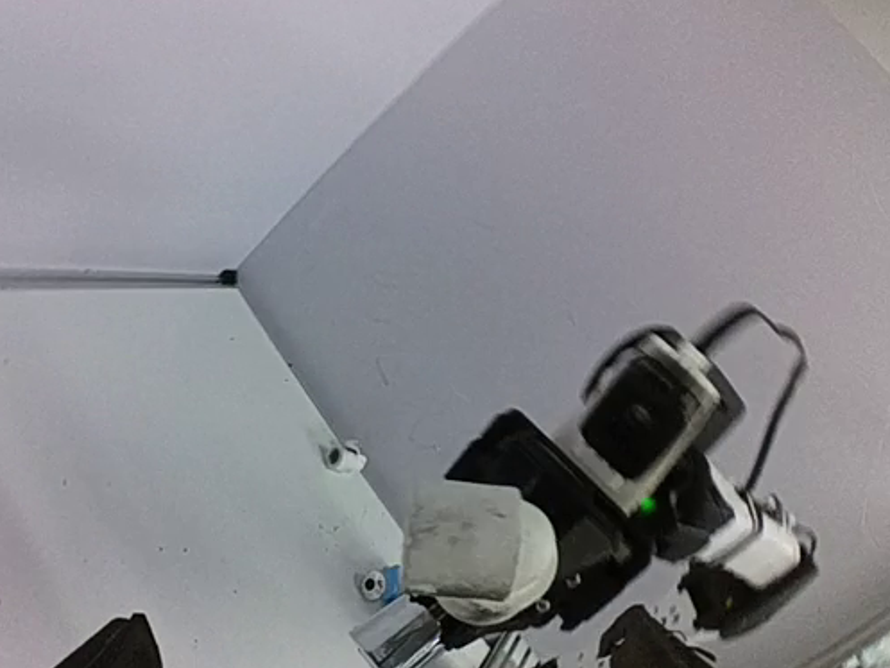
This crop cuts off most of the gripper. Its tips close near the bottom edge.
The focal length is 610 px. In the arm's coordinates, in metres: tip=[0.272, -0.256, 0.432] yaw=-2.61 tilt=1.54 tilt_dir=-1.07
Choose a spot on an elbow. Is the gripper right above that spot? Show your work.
Elbow: at (477, 545)
Going straight down, the gripper lands: below the image
Gap right in the image ≈ 0.035 m
Gap up in the image ≈ 0.052 m
Image right, in the arm's axes = (cos(yaw), sin(yaw)) = (cos(-2.61), sin(-2.61)) = (-0.862, -0.507)
Image up, in the arm's axes = (-sin(yaw), cos(yaw)) = (0.507, -0.862)
Move = gap right × image right + gap up × image up = 0.035 × (-0.862, -0.507) + 0.052 × (0.507, -0.862) = (-0.004, -0.063) m
Goal = tip + move = (0.272, -0.256) + (-0.004, -0.063) = (0.268, -0.319) m
Length of the move = √((-0.004)² + (-0.063)²) = 0.063 m
Lined up (within 0.02 m)? 0.063 ≥ 0.02, so no
